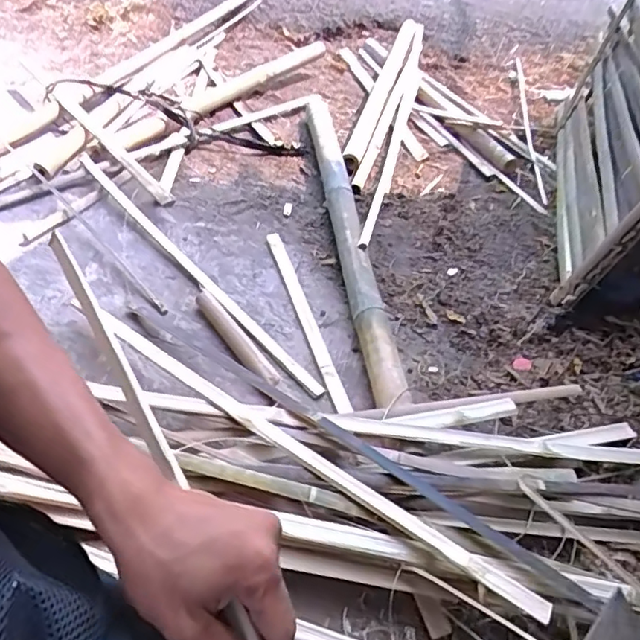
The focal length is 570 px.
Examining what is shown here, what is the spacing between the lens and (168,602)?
315 mm

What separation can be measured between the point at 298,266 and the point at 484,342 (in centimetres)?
41.0

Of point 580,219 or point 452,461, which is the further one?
point 580,219

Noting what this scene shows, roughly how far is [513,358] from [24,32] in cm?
221.9

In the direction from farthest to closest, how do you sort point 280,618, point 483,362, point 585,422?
point 483,362
point 585,422
point 280,618

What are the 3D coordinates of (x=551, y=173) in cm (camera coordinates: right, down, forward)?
(60.7, -38.6, 150.3)

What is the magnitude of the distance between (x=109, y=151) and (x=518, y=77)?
1.48 meters

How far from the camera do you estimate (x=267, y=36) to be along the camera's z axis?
240.9 cm

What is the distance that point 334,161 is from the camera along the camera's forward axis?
1482 mm

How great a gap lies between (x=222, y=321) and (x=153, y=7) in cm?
205.8

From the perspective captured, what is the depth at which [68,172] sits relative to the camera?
136.4 centimetres

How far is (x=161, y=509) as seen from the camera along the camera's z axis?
1.082 ft

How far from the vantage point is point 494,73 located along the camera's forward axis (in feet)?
6.99

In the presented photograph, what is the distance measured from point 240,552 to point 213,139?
1429mm

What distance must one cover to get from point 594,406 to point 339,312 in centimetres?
46.9

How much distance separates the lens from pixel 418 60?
224.3 centimetres

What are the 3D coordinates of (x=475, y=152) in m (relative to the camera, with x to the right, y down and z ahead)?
(0.445, -0.477, 1.633)

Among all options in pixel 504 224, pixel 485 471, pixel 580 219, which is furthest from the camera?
pixel 504 224

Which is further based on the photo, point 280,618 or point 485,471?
point 485,471

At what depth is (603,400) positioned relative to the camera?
0.94 m

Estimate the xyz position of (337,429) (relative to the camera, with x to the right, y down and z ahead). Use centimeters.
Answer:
(2.5, 15.4, 80.8)

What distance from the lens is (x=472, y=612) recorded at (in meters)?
0.70

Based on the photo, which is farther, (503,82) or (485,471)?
(503,82)
